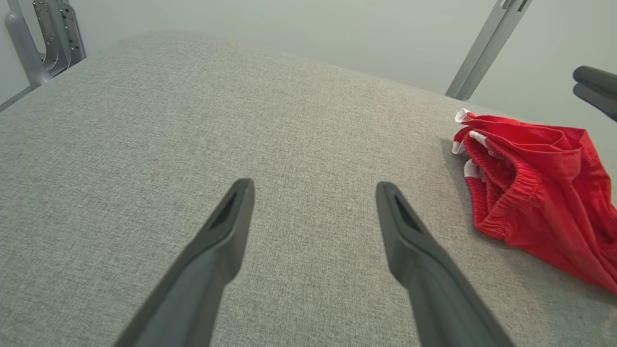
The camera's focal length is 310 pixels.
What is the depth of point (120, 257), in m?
0.190
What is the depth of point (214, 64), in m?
0.377
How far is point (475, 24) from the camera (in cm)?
69.5
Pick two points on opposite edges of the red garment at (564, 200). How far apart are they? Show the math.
True span: about 10.6 cm
Opposite edges: (538, 257), (591, 144)
Span in the image = sqrt((591 - 538)^2 + (257 - 144)^2) = 125 px
